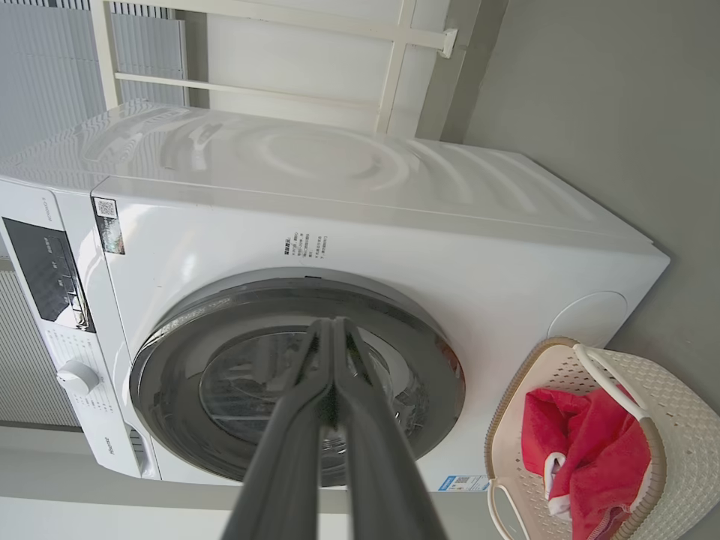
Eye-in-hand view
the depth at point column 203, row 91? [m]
1.196
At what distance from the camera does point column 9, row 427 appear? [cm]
164.5
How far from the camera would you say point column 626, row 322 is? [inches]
22.3
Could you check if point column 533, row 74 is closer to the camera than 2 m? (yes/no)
Yes
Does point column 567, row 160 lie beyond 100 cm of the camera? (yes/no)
No
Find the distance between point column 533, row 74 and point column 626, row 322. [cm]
61.4
